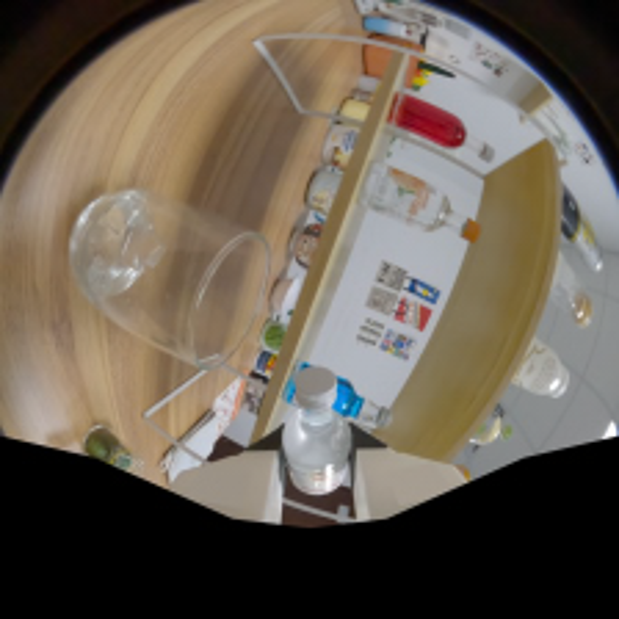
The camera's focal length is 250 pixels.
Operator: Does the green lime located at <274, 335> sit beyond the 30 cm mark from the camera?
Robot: Yes.
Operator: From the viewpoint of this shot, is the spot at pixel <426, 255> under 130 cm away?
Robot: No.
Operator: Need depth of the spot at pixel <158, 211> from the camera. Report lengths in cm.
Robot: 7.9 cm.
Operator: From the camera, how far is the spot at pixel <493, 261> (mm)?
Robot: 207 mm.
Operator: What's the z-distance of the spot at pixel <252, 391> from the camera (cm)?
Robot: 71.0 cm.
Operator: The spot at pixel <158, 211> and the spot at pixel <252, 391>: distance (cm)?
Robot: 70.3 cm.
